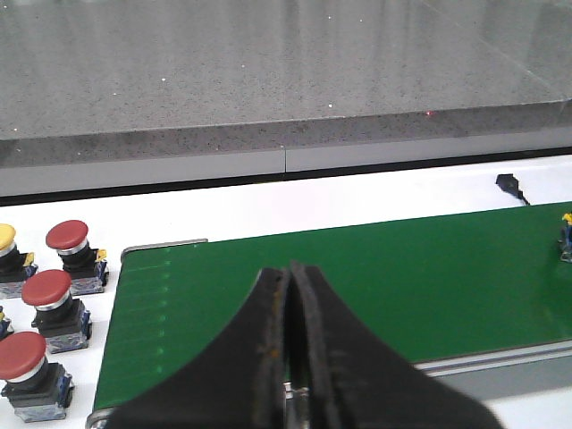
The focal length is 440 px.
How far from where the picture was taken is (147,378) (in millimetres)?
308

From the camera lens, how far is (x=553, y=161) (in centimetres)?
63.9

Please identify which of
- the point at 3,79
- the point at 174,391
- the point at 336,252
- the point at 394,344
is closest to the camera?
the point at 174,391

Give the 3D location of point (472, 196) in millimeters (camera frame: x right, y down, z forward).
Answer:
(243, 2, 577)

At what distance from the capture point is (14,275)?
0.43m

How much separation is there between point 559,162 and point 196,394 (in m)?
0.71

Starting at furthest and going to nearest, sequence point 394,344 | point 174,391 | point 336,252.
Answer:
point 336,252
point 394,344
point 174,391

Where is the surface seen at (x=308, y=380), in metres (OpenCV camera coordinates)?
(0.004, 0.031, 0.075)

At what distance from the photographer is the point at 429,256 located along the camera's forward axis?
0.40 metres

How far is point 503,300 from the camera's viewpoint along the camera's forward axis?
35.6cm

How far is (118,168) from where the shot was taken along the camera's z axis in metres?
0.57

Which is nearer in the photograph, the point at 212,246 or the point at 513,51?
the point at 212,246

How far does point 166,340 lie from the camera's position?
0.33m

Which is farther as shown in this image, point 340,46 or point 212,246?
point 340,46

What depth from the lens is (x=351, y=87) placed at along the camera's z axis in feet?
2.05

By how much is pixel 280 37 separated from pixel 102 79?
0.32 m

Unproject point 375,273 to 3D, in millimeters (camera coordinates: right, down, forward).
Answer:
(77, 68, 381)

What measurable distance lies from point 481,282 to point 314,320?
1.086ft

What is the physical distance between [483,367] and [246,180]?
14.83 inches

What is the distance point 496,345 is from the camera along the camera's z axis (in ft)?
1.07

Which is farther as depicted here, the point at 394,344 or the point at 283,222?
the point at 283,222

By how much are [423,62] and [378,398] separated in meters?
0.71

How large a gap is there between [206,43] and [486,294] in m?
0.63
